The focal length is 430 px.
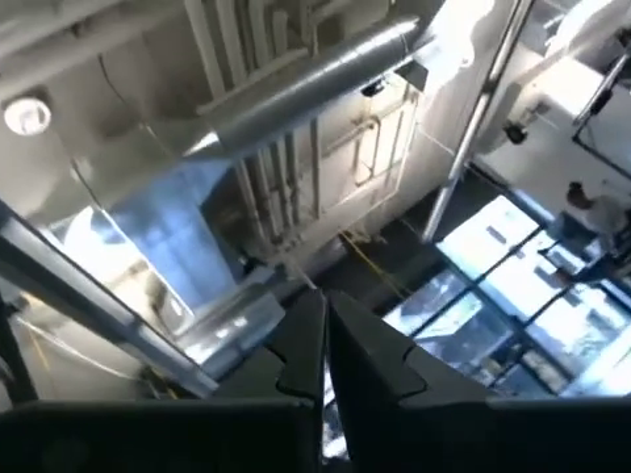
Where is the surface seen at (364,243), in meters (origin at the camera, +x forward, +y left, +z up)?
(4.982, -0.560, -0.084)

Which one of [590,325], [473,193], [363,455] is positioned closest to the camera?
[363,455]

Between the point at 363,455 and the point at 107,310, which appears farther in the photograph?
the point at 107,310

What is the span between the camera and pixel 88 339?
3113mm

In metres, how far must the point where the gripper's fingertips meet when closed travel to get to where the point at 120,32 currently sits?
2.213

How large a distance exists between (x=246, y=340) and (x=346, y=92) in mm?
2719

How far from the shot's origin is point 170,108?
7.776 feet

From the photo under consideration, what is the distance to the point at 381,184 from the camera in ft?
14.370

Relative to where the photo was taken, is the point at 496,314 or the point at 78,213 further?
the point at 496,314

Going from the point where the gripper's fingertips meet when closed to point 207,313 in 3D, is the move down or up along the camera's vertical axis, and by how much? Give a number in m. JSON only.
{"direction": "down", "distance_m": 0.657}

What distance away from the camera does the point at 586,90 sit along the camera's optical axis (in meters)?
4.309

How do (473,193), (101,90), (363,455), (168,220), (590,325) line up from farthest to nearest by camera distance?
(473,193) > (590,325) > (168,220) > (101,90) > (363,455)

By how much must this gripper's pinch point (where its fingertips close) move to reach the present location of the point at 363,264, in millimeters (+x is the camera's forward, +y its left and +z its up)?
(4756, -528, -301)

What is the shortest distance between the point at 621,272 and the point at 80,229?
376.6 cm

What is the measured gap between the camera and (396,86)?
137.66 inches

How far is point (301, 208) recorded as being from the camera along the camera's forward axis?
12.859 feet

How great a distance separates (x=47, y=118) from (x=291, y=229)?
7.680 feet

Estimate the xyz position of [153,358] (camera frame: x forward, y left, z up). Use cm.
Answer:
(278.1, 108.3, -81.0)

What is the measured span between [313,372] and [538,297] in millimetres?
4594

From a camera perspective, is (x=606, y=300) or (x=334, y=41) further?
(x=606, y=300)

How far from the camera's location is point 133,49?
2015 mm

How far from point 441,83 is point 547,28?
1.005 metres

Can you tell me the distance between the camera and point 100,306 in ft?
6.743

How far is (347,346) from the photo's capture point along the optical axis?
0.282 feet

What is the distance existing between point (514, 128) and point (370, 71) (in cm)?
268.2

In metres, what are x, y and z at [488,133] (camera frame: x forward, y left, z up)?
(4.513, -1.786, 1.070)

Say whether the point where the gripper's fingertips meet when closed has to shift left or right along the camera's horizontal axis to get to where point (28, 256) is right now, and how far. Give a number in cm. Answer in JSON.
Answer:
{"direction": "left", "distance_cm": 106.9}
